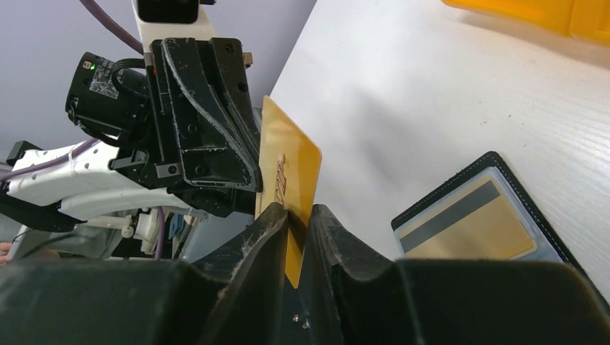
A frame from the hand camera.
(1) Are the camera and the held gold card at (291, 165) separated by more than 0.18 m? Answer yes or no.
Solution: no
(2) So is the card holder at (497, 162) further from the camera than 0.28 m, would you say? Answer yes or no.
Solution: no
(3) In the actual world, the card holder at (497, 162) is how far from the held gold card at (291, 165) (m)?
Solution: 0.159
